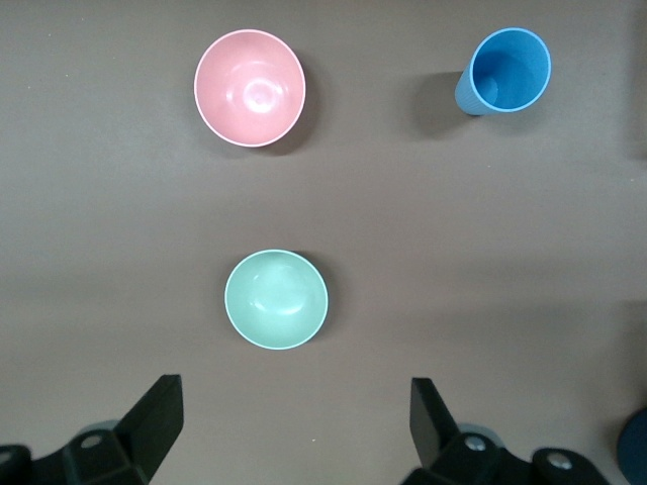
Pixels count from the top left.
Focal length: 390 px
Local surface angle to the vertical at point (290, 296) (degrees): 88
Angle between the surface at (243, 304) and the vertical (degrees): 39
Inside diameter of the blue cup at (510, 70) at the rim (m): 0.077
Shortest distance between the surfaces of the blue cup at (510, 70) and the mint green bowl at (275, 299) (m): 0.270
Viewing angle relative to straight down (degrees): 9
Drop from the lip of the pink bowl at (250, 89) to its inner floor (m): 0.038
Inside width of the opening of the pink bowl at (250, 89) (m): 0.126
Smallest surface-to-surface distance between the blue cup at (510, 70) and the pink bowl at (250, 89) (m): 0.181
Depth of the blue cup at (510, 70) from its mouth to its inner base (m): 0.104
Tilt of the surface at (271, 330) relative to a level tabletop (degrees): 50
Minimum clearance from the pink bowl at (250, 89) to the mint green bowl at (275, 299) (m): 0.134
